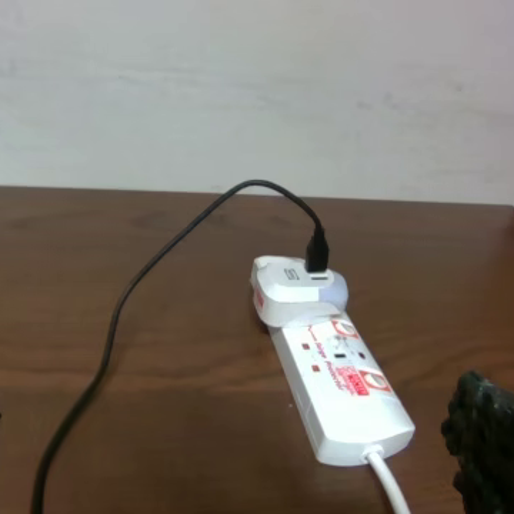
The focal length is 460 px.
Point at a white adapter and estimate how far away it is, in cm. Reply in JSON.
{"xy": [357, 421], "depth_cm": 28.2}
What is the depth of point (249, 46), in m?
0.544
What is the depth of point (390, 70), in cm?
57.9
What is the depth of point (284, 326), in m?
0.354
